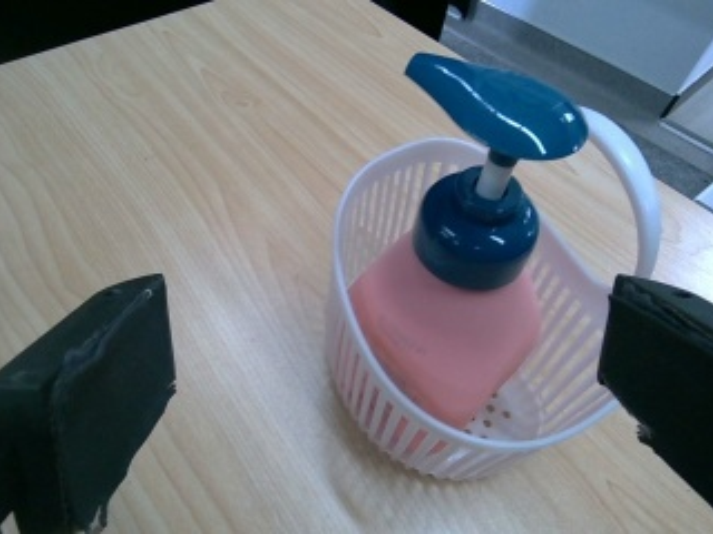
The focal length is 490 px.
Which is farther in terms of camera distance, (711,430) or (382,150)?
(382,150)

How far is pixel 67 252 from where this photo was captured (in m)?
0.291

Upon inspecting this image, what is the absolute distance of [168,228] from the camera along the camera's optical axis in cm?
30.7

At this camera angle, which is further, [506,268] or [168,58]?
[168,58]

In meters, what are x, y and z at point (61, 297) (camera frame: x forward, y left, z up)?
(0.272, 0.169, -0.017)

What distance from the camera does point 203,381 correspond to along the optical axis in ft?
0.814

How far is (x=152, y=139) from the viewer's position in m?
0.356

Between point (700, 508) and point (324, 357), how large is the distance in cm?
19.3

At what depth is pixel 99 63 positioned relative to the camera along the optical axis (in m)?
0.409

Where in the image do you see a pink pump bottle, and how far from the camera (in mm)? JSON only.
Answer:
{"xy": [451, 328], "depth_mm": 162}

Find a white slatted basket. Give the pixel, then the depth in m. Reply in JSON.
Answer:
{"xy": [368, 368], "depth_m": 0.165}

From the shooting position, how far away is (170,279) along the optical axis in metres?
0.284

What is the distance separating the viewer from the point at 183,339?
0.858 feet

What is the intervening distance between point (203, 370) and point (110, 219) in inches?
5.08

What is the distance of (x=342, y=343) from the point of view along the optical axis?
19.4 cm

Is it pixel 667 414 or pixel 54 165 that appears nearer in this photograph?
pixel 667 414

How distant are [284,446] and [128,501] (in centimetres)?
7.3

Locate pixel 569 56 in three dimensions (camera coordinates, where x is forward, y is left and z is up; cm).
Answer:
(155.8, -67.9, 67.3)

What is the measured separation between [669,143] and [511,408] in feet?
4.758
